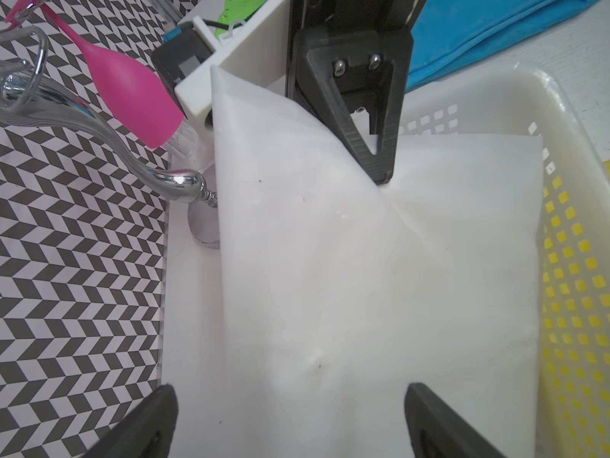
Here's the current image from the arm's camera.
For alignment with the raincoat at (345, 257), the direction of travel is right.
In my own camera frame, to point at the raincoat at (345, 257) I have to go up.
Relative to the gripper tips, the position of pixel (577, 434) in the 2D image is lower.
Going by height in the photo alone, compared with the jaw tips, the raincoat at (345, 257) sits higher.
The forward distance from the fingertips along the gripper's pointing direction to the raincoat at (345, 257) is 1.8in.
